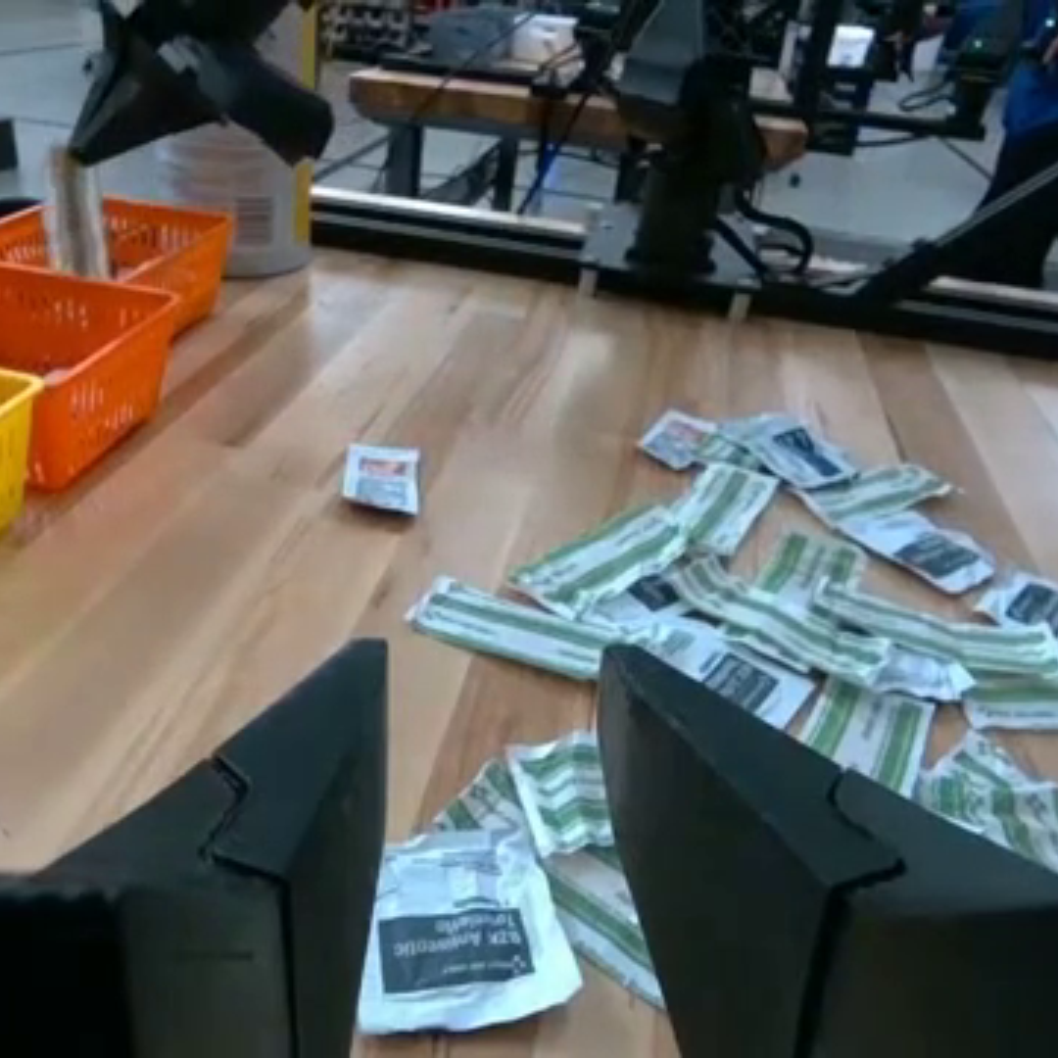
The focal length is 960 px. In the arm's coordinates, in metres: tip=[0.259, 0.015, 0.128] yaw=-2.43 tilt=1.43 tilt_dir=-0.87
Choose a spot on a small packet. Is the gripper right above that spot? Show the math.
Small packet: at (465, 938)
Going straight down, the gripper lands: below the image
Gap right in the image ≈ 0.014 m
Gap up in the image ≈ 0.073 m
Image right, in the arm's axes = (cos(yaw), sin(yaw)) = (cos(-2.43), sin(-2.43)) = (-0.757, -0.653)
Image up, in the arm's axes = (-sin(yaw), cos(yaw)) = (0.653, -0.757)
Move = gap right × image right + gap up × image up = 0.014 × (-0.757, -0.653) + 0.073 × (0.653, -0.757) = (0.037, -0.064) m
Target = tip + move = (0.259, 0.015) + (0.037, -0.064) = (0.296, -0.049) m
Distance to move = √(0.037² + (-0.064)²) = 0.074 m
Lined up (within 0.02 m)? 0.074 ≥ 0.02, so no
